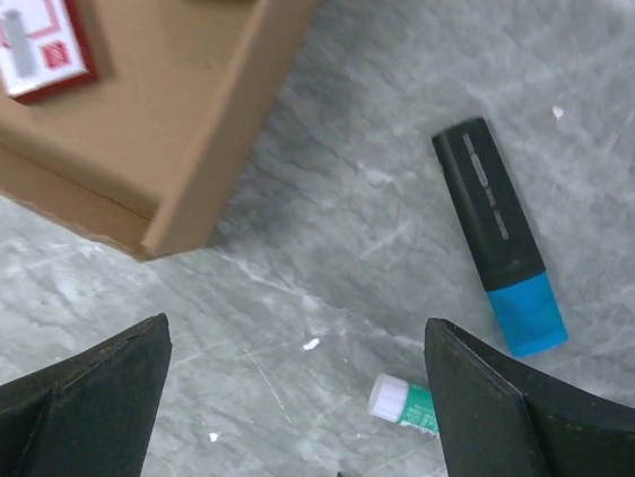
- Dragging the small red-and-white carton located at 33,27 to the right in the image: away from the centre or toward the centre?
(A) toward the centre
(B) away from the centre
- (A) toward the centre
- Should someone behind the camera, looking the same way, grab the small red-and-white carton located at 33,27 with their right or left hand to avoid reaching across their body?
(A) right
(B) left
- (B) left
